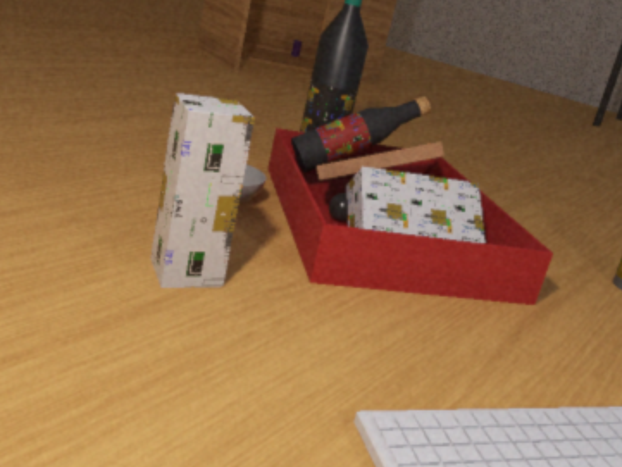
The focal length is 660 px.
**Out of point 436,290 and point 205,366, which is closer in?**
Point 205,366

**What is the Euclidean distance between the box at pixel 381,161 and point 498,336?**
29.5 cm

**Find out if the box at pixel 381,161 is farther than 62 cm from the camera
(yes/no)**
Yes

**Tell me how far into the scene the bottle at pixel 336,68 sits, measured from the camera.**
110.8 cm

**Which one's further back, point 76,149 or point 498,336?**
Point 76,149

